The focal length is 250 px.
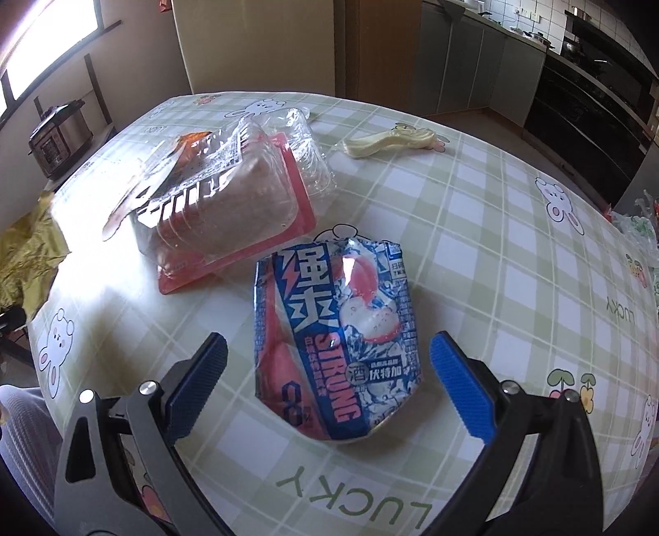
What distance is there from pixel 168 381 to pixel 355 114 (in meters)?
0.371

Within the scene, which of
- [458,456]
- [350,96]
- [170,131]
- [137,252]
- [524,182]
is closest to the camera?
[458,456]

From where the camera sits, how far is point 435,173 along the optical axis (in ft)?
0.787

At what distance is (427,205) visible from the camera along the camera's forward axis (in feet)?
0.701

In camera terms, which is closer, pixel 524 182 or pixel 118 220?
pixel 118 220

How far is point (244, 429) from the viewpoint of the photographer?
121 mm

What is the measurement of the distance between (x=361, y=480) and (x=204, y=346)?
0.371 ft

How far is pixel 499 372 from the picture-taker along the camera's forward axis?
13.2 centimetres

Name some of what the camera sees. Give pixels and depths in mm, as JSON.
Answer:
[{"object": "pink card", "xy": [231, 198], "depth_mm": 146}, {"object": "round table", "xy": [494, 231], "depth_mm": 198}, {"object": "pale yellow wrapper", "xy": [391, 140], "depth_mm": 255}]

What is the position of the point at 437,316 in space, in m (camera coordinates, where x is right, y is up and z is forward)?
(0.072, -0.035, 0.158)

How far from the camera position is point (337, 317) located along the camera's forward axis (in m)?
0.137

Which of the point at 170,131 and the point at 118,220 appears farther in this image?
the point at 170,131

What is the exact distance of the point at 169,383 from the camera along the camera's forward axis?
67 millimetres

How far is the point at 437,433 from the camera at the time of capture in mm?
116

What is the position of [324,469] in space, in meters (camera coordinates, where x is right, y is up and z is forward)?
(-0.003, -0.116, 0.108)

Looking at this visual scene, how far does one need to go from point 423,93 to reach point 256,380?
1407 millimetres

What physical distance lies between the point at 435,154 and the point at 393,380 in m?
0.255

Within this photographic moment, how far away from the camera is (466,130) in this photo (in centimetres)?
125.1
